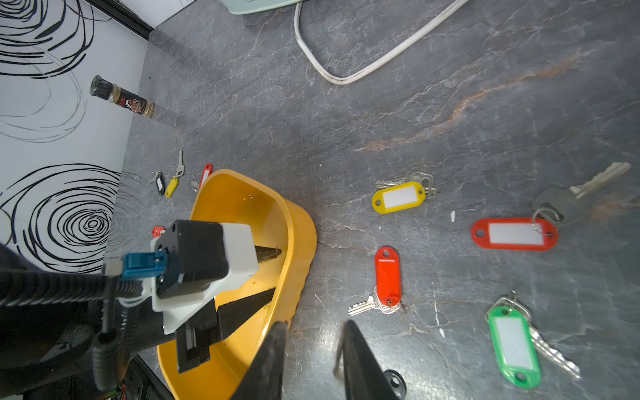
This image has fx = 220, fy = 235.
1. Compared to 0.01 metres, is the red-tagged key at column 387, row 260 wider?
Yes.
